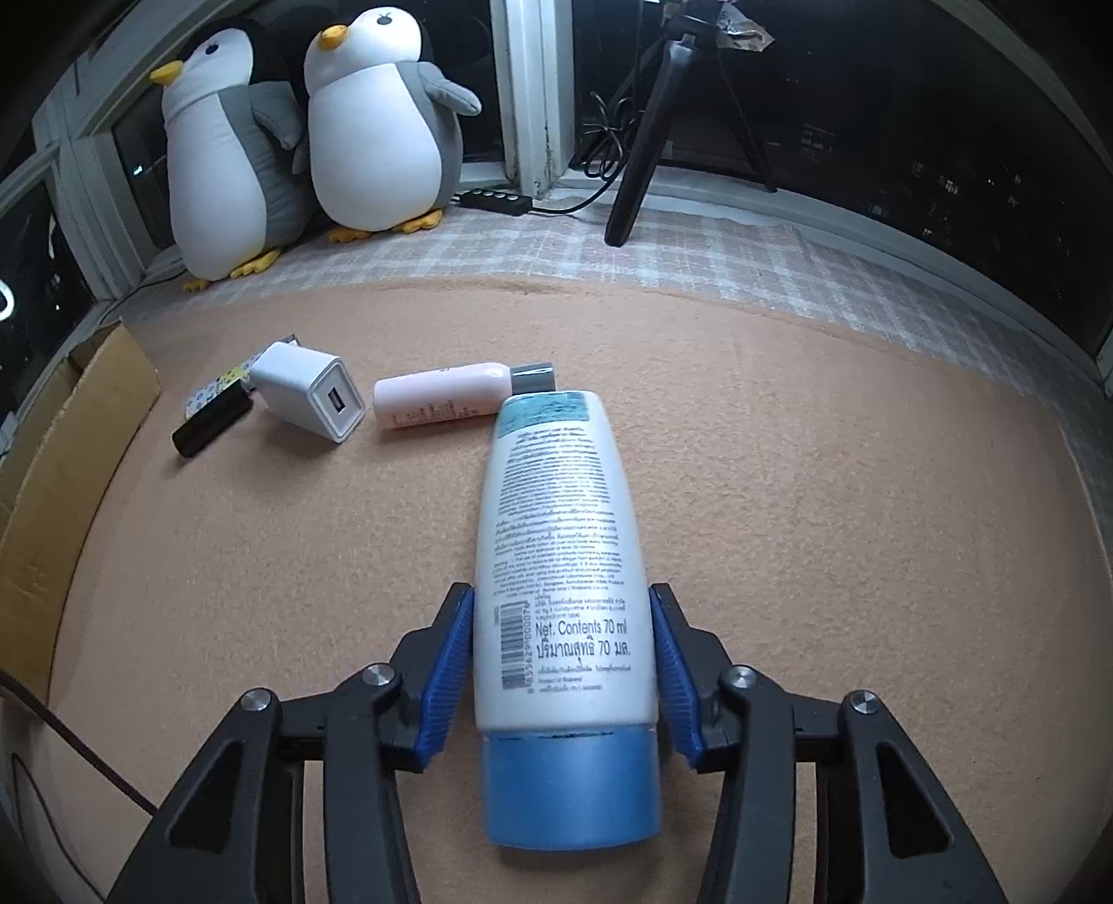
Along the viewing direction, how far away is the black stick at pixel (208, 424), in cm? Approx. 16.7cm
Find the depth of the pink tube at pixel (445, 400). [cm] Approx. 15.6cm
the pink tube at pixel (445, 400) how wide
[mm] Approx. 20mm
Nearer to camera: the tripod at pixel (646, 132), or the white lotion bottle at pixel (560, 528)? The white lotion bottle
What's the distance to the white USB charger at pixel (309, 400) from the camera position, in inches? Approx. 5.7in
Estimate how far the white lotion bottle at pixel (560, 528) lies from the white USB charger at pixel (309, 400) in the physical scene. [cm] Approx. 11.1cm
